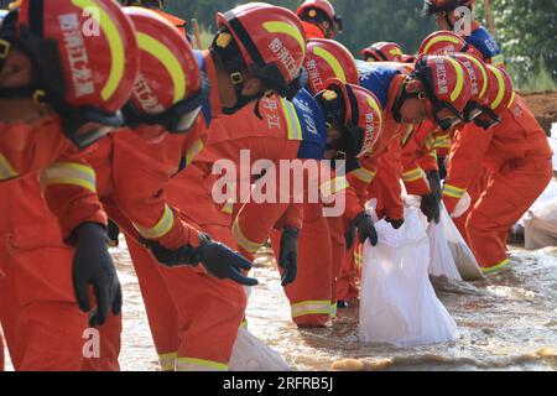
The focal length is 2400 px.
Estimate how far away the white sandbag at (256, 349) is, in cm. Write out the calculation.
Edge pixels: (228, 367), (290, 367)
True size ≈ 26.5 cm
Apparent size = 290 - 228 = 62 px
Depth = focal length * true size / apparent size = 2400 * 26.5 / 62 = 1025.8 cm
